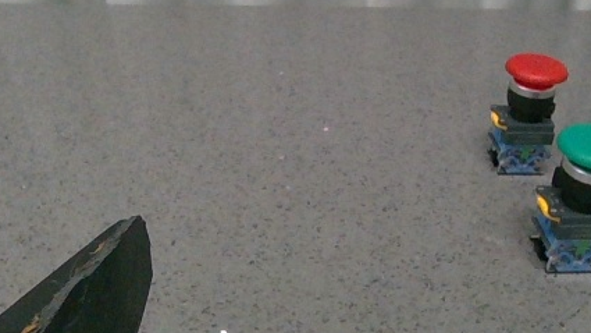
need width of the red-capped button
Answer:
Somewhere near 3.5 centimetres.
